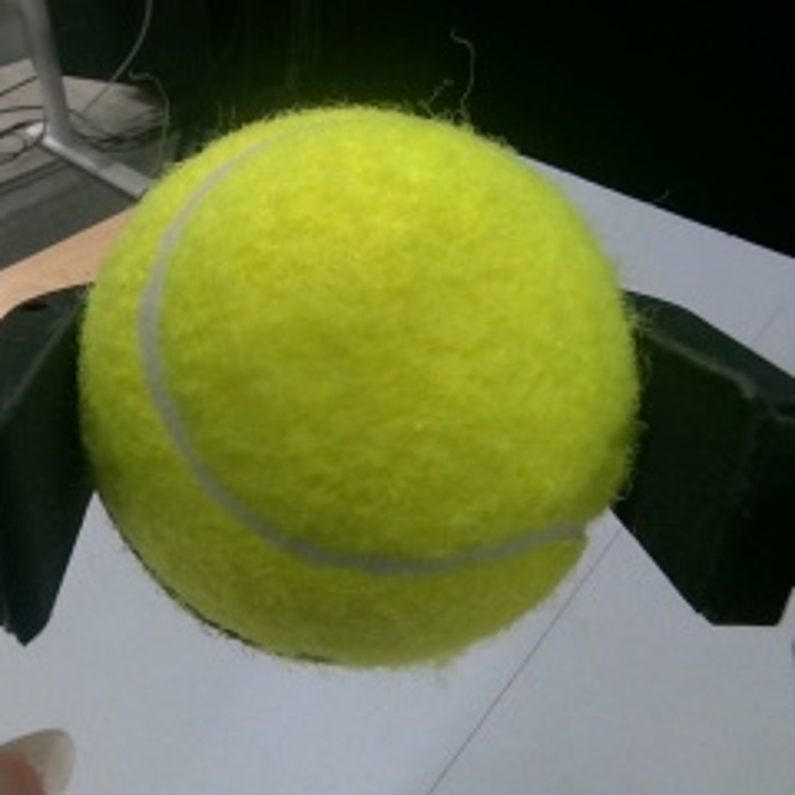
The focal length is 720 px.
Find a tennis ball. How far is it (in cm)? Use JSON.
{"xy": [359, 359], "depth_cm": 7.6}
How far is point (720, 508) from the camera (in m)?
0.082
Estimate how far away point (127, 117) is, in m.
2.142
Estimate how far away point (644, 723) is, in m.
0.259
